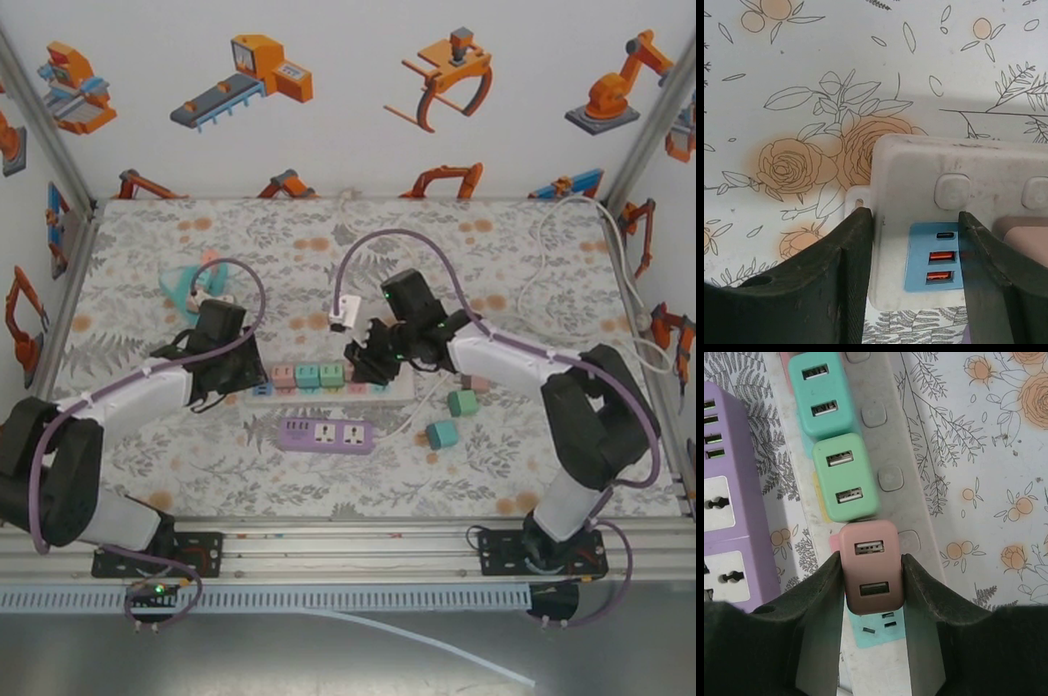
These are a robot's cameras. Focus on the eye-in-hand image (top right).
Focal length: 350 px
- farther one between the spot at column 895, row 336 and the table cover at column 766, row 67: The spot at column 895, row 336.
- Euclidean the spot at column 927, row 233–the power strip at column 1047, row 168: 6cm.
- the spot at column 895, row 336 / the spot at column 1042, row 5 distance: 19cm.
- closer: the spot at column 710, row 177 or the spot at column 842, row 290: The spot at column 842, row 290.
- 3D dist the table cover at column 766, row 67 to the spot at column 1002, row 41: 11cm.
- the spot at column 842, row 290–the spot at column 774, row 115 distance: 9cm.
